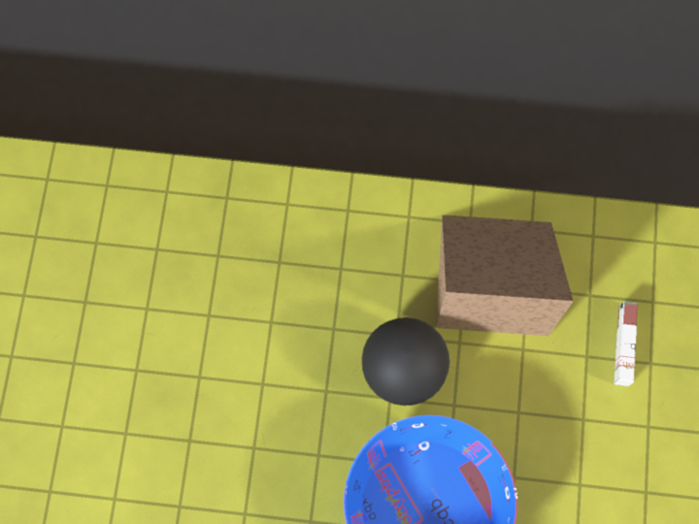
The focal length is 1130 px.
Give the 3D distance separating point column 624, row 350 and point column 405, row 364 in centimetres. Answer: approximately 15 centimeters
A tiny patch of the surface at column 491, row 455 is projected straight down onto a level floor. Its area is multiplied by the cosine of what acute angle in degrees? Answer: approximately 76°
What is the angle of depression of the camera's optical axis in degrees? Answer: approximately 73°
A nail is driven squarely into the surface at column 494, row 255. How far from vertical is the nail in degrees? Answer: approximately 49°
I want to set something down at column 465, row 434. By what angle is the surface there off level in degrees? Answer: approximately 76°
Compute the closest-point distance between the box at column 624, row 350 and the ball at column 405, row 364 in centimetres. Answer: approximately 11 centimeters
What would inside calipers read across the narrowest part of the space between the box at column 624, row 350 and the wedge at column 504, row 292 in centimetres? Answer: approximately 5 centimeters
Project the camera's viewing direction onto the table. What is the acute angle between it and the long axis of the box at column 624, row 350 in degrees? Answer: approximately 9°
